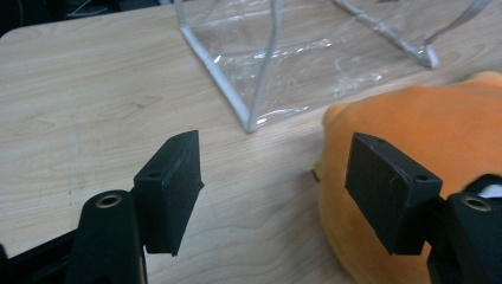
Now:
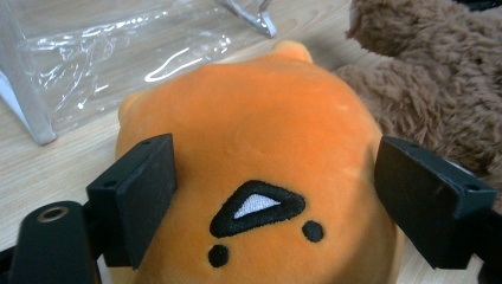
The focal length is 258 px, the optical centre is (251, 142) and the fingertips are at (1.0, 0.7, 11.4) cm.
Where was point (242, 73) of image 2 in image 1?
[456, 95]
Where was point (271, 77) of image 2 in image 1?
[491, 100]
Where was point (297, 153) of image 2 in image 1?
out of view
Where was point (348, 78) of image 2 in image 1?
out of view
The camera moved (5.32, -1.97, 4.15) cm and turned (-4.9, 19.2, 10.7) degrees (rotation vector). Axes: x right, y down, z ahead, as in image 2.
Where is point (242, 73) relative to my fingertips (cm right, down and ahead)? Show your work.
In image 1: (456, 95)
Lens distortion: small
With the camera's turn undone = (456, 95) rotated by (4.9, -19.2, -10.7) degrees = (333, 57)
Shift in x = 333 - 242 = 91 px
Pixels from centre = 333 - 251 = 82 px
Depth = (focal length * move right - pixels from centre * move ahead) / shift = (258 * 5.32 - 82 * 4.15) / 91 = (1372.56 - 340.3) / 91 = 1032.26 / 91 = 11.3 cm
Right of the camera = (x - centre x) * depth / focal length = (242 - 251) * 11.3 / 258 = -0.4 cm
Down from the camera = (y - centre y) * depth / focal length = (73 - 142) * 11.3 / 258 = -3.0 cm
From the fingertips = (right, down, depth) - fingertips = (-0.4, -3.0, 11.3) - (1.0, 0.7, 11.4) = (-1.4, -3.7, -0.1) cm
Between the fingers? no
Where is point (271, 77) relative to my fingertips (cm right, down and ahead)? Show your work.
In image 1: (491, 100)
Lens distortion: small
With the camera's turn undone = (491, 100) rotated by (4.9, -19.2, -10.7) degrees = (357, 59)
Shift in x = 357 - 271 = 86 px
Pixels from centre = 357 - 251 = 106 px
Depth = (focal length * move right - pixels from centre * move ahead) / shift = (258 * 5.32 - 106 * 4.15) / 86 = (1372.56 - 439.9) / 86 = 932.66 / 86 = 10.8 cm
Right of the camera = (x - centre x) * depth / focal length = (271 - 251) * 10.8 / 258 = 0.8 cm
Down from the camera = (y - centre y) * depth / focal length = (77 - 142) * 10.8 / 258 = -2.7 cm
From the fingertips = (right, down, depth) - fingertips = (0.8, -2.7, 10.8) - (1.0, 0.7, 11.4) = (-0.2, -3.4, -0.6) cm
Between the fingers? no
